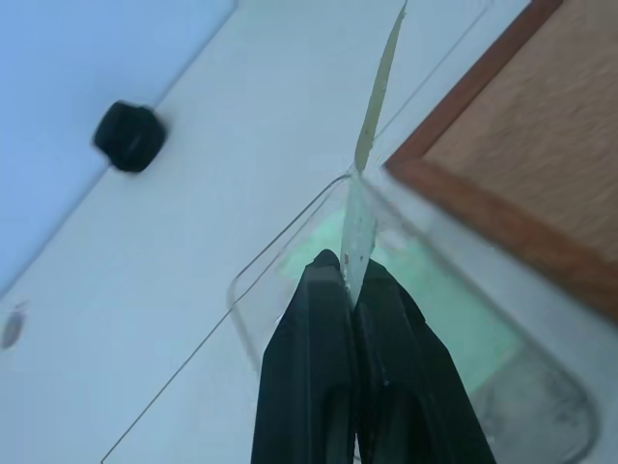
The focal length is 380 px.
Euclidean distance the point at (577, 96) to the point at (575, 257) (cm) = 9
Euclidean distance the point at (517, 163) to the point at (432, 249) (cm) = 6
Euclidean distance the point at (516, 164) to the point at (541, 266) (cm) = 6
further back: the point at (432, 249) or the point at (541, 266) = point at (432, 249)
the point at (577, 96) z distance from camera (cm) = 19
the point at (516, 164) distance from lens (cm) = 19
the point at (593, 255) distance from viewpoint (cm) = 16
